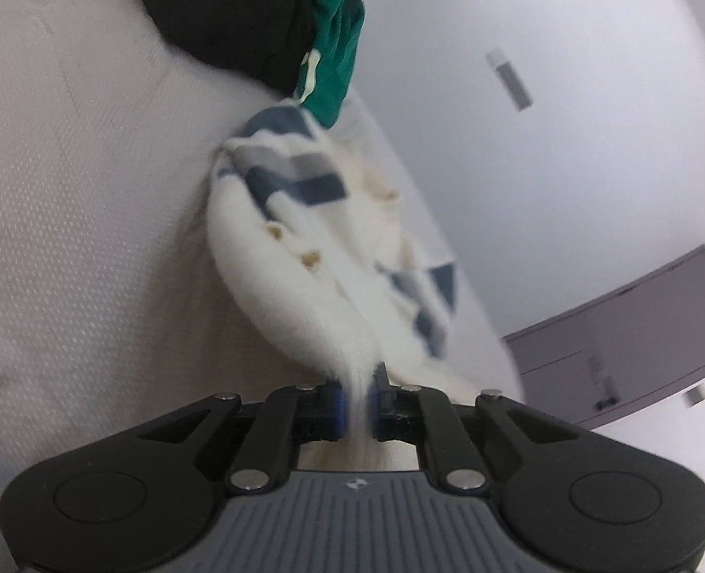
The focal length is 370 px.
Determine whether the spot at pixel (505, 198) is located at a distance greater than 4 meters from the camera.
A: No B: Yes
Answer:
A
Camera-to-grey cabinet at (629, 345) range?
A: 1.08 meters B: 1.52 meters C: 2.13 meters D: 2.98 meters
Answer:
B
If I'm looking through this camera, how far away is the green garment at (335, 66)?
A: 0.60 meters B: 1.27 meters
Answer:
A
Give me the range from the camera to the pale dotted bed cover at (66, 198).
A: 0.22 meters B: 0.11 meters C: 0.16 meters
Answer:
A
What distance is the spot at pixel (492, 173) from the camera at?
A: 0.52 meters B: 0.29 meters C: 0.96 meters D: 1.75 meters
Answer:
D
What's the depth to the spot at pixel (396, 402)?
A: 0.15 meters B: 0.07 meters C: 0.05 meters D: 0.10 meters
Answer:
D
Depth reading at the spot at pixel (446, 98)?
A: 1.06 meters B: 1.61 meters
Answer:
B
